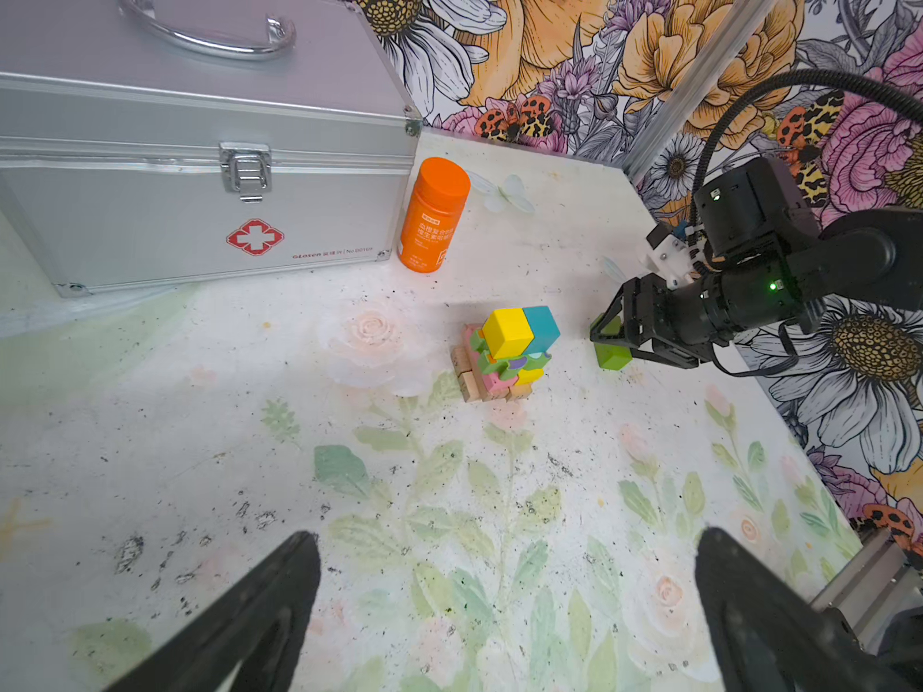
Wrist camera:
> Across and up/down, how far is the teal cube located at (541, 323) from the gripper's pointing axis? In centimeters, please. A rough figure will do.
Right by 3 centimeters, down by 6 centimeters
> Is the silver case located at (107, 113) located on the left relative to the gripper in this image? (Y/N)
Y
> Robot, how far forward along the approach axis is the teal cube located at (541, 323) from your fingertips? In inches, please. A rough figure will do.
10 inches
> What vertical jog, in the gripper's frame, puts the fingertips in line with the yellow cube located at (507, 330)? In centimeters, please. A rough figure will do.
Down by 6 centimeters
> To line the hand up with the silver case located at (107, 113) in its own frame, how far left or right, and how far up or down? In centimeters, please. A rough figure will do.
Left by 22 centimeters, up by 9 centimeters
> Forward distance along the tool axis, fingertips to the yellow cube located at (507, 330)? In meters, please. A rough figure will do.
0.23 meters
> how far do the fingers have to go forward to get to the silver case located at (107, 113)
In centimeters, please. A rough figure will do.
18 centimeters
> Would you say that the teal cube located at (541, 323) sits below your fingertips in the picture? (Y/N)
N
